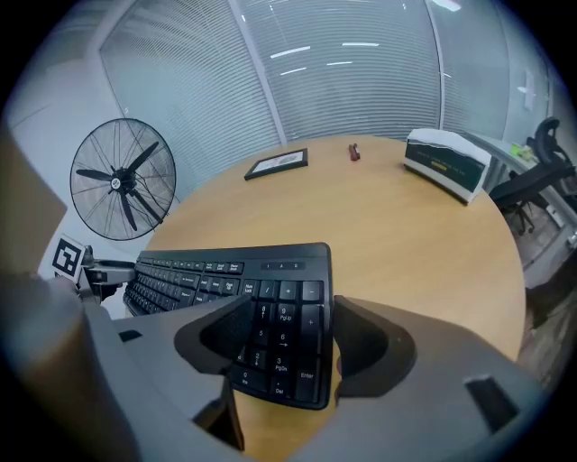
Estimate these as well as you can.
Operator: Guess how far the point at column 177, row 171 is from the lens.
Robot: 32.4 in
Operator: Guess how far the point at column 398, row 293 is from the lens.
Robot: 4.0 in
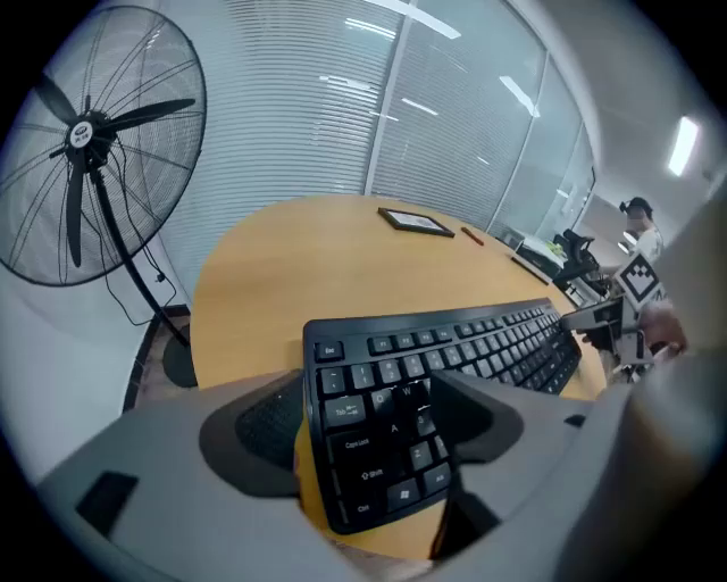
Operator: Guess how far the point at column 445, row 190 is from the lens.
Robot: 33.5 in
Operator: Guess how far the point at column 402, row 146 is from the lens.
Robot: 25.2 in
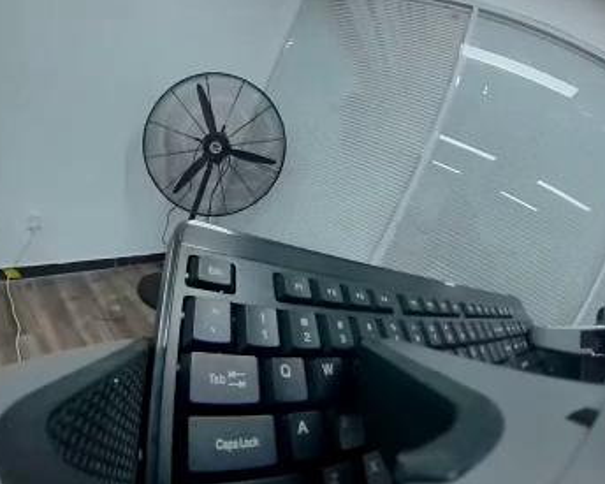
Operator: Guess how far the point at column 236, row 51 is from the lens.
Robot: 47.1 in
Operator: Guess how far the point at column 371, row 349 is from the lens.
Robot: 3.6 in
